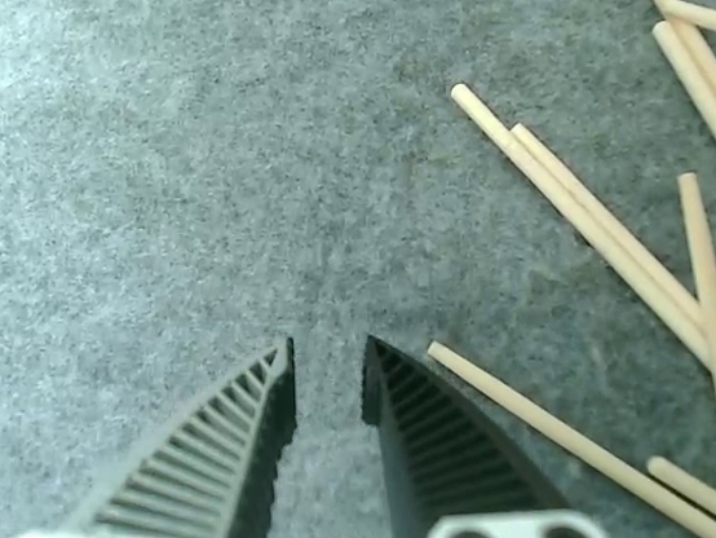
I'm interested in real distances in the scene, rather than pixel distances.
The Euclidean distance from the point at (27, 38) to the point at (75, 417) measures 0.14m.
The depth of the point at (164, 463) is 0.09m.
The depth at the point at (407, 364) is 0.12m.
